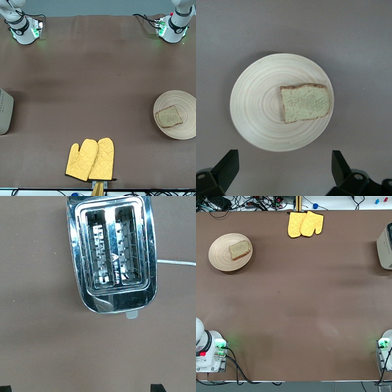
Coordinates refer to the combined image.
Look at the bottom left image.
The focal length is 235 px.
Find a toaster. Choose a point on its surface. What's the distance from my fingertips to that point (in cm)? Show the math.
Where the fingertips would meet: at (81, 389), depth ~ 16.4 cm
Toaster: at (112, 242), depth ~ 42.7 cm
Ahead = object depth - fingertip depth = 42.7 - 16.4 = 26.3 cm
Right of the fingertips ~ 3.8 cm
Down from the fingertips ~ -17.1 cm
Distance = sqrt(ahead**2 + right**2 + down**2) = sqrt(26.3**2 + 3.8**2 + (-17.1)**2) = 31.6 cm
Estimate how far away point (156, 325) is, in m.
0.648
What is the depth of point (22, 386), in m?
0.698
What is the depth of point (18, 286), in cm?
62.5
